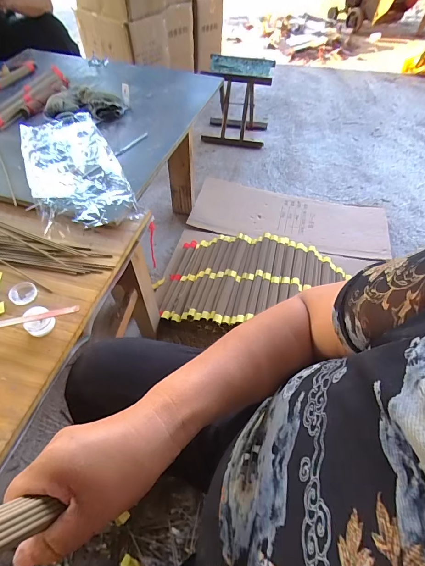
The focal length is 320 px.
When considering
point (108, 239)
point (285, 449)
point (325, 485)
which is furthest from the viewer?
point (108, 239)

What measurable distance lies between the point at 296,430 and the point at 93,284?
38.6 cm

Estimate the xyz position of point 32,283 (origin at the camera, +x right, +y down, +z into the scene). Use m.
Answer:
(-0.279, 0.001, 0.497)

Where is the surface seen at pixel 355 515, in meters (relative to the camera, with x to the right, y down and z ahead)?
(0.070, 0.115, 0.158)

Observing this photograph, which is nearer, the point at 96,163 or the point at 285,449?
the point at 285,449

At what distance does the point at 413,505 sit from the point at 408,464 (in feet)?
0.051

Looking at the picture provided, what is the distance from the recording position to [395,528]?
5.53 inches

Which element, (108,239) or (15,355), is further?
(108,239)

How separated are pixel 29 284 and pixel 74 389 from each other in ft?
0.602

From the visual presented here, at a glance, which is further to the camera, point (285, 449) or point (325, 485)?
point (285, 449)

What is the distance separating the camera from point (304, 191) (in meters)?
1.324

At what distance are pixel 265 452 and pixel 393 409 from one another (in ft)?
0.371

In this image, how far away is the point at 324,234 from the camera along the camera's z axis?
1143 millimetres

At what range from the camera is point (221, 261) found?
38.64 inches

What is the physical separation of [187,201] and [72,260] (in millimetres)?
741

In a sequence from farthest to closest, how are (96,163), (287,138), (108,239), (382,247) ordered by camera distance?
(287,138)
(382,247)
(96,163)
(108,239)

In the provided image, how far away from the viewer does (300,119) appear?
1714 millimetres

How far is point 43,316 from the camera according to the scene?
439 millimetres

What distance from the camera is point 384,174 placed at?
140.3 cm

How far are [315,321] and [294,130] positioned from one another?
1625 mm

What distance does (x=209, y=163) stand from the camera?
1.464m

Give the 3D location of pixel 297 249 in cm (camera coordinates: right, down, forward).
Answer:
(24.8, -9.7, 93.2)

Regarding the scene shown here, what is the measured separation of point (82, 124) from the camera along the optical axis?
736mm
